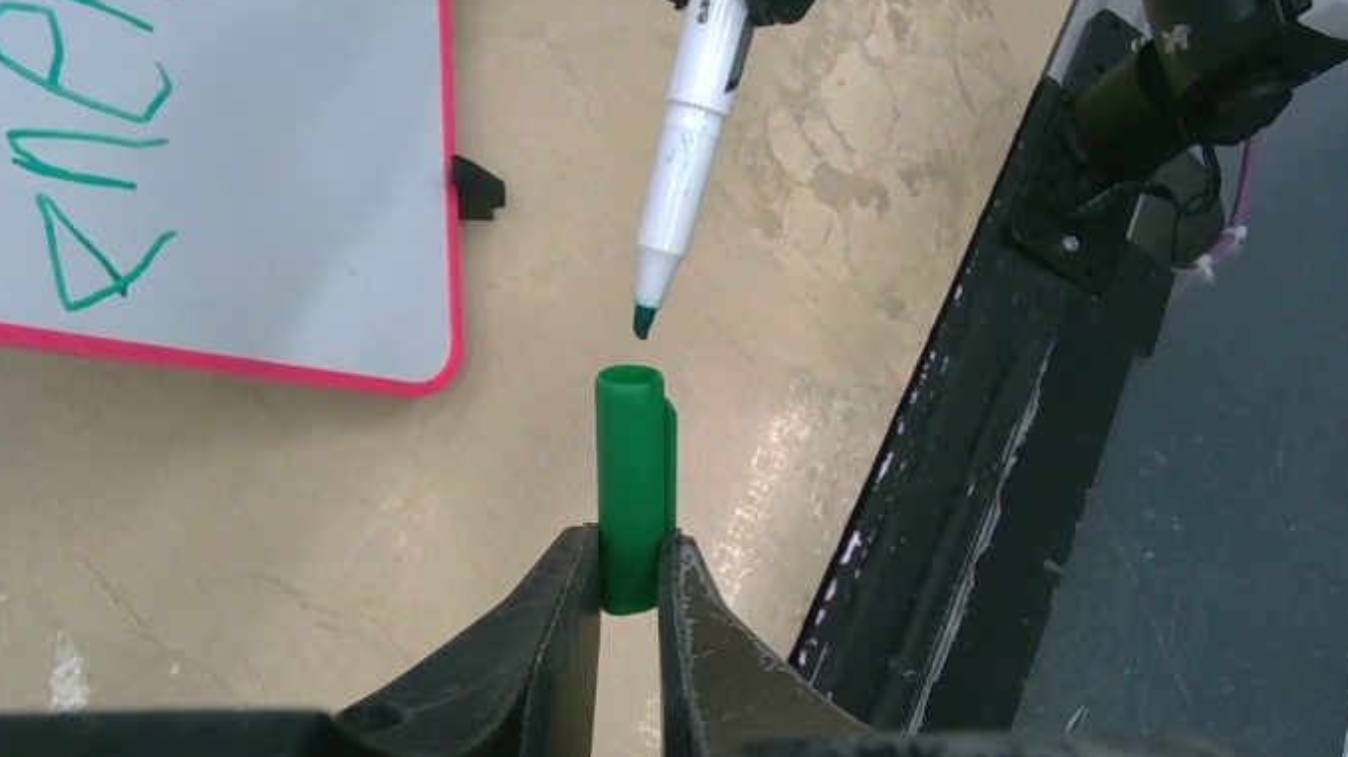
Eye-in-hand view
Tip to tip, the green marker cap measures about 0.04 m.
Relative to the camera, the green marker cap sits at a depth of 0.13 m.
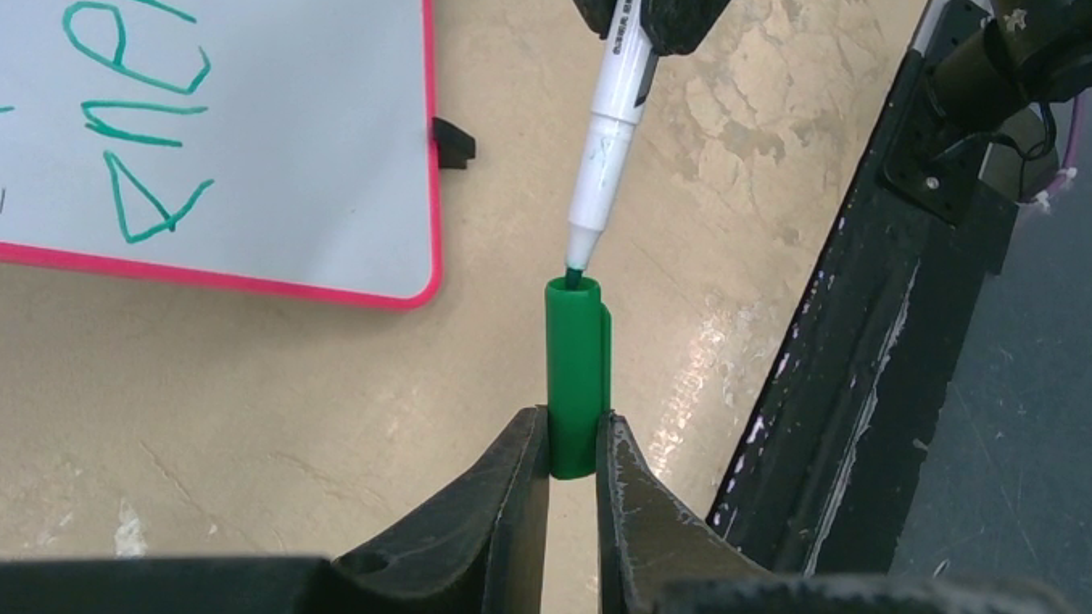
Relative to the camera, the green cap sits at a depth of 0.13 m.
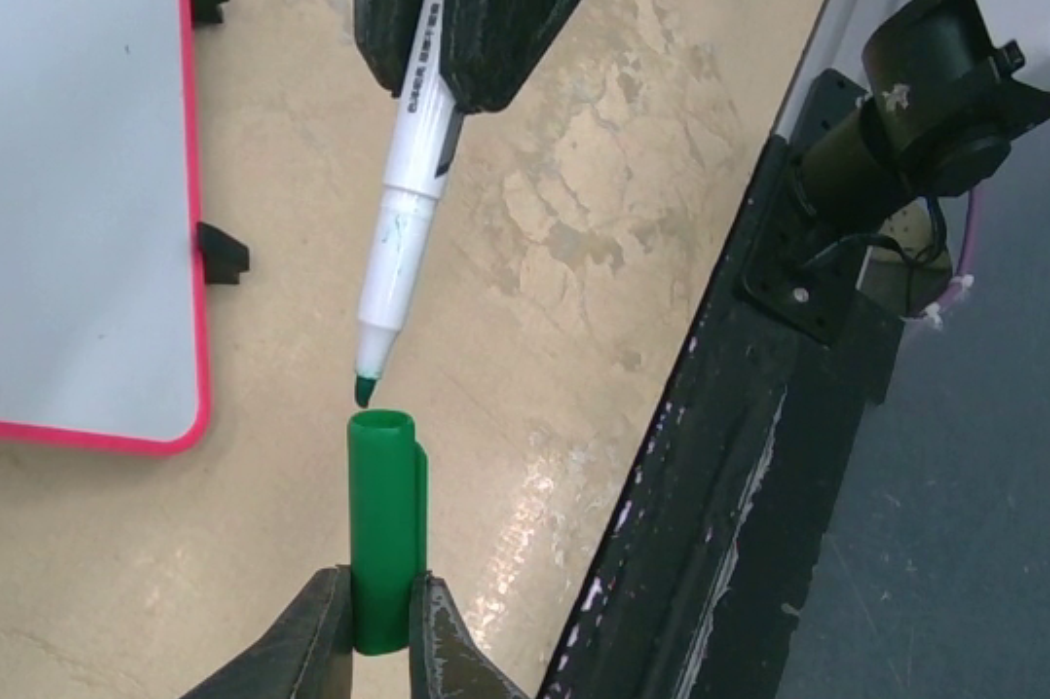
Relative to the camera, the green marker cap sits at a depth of 0.13 m.
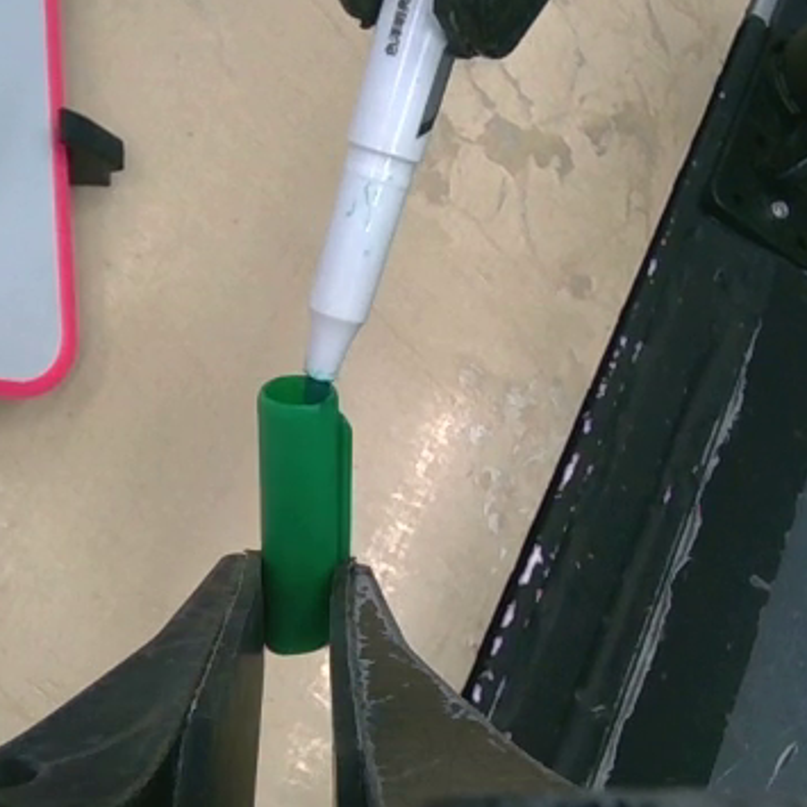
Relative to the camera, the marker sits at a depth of 0.11 m.
